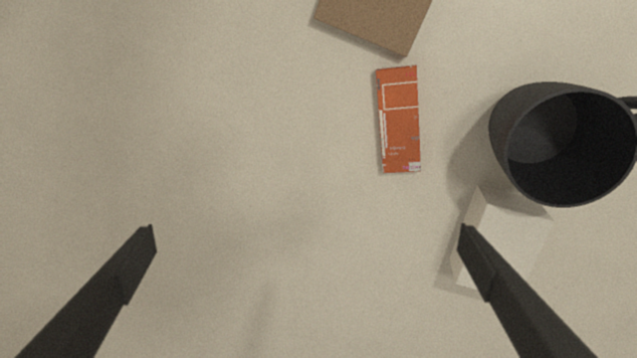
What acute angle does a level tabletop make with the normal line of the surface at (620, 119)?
1°
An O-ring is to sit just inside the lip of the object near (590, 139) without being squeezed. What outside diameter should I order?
78 millimetres
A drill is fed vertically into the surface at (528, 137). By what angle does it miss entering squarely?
0°
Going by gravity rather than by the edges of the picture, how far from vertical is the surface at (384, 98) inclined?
90°
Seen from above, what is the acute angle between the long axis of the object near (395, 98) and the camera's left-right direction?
83°
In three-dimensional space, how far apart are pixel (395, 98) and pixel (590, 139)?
156 millimetres
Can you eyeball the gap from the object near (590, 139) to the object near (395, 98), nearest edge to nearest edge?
57 millimetres
